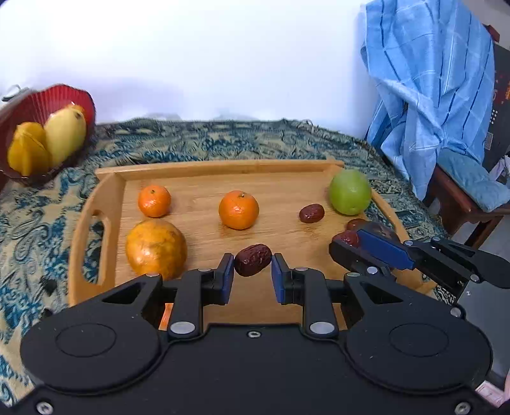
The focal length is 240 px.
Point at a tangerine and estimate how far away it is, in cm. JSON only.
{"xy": [238, 209], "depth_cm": 23.6}
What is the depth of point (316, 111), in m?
0.645
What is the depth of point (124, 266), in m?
0.195
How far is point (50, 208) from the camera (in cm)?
22.9
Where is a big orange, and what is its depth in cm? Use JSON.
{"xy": [155, 247], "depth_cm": 16.9}
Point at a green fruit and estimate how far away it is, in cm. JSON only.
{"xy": [349, 191], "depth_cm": 27.5}
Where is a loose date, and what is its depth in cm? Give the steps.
Position in the image: (311, 213)
Opposite edges: (299, 218), (324, 209)
Apparent size = sqrt((324 - 299)^2 + (218 - 209)^2) = 27 px
Physical size ≈ 3.2 cm
Distance from the camera = focal length * physical size / apparent size = 240 * 3.2 / 27 = 28.4 cm
